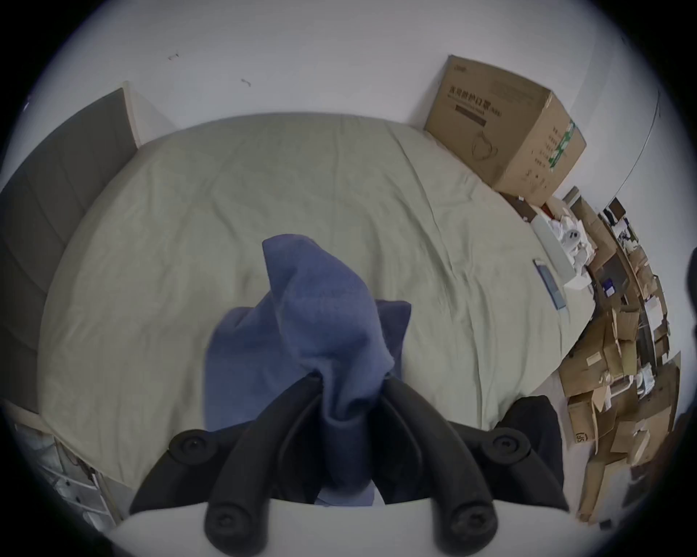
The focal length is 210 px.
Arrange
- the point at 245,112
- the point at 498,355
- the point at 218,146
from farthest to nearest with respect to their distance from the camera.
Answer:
the point at 245,112 > the point at 218,146 > the point at 498,355

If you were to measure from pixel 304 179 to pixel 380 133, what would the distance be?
0.484m

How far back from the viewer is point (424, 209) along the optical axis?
0.410 metres

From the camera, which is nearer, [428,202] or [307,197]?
[307,197]

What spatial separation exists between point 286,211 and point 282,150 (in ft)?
0.884

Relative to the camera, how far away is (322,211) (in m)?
0.347

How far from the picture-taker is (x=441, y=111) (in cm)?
74.5

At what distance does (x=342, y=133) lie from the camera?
59.3cm

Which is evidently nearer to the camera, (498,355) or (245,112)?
(498,355)

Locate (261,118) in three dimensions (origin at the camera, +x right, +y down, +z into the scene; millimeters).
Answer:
(-359, -665, 630)

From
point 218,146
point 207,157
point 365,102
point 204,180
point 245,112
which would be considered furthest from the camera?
point 365,102

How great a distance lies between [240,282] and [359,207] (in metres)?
0.246

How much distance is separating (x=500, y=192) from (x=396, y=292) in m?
0.746

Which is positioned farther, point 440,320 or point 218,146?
point 218,146

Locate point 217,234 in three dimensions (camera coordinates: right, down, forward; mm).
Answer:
(-209, -72, 284)

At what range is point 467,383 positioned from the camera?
22.6cm

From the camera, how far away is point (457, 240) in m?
0.377

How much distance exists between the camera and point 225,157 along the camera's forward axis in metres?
0.417

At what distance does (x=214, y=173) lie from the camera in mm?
371

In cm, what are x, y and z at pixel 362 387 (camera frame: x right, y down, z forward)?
(0.6, 4.7, 8.2)

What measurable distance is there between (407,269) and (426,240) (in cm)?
8.7

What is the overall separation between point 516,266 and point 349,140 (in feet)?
1.953

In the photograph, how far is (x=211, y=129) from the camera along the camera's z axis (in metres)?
0.543
